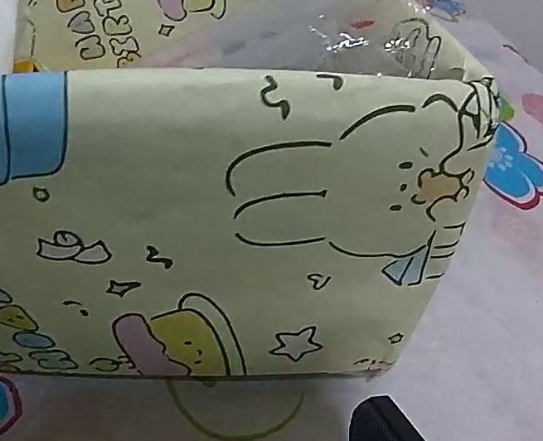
- The point at [116, 254] is how far from the camera? In cm, please. Digits only.
= 10.0
- So which is further, the point at [135, 17] or the point at [39, 371]?
= point at [135, 17]
- Roughly how far is the point at [116, 254] from the point at [39, 371] in the actual scene? In cm, please. Digits only.
= 6.0
- Distance from camera to the point at [172, 152]: does it exceed 20 centimetres?
= No
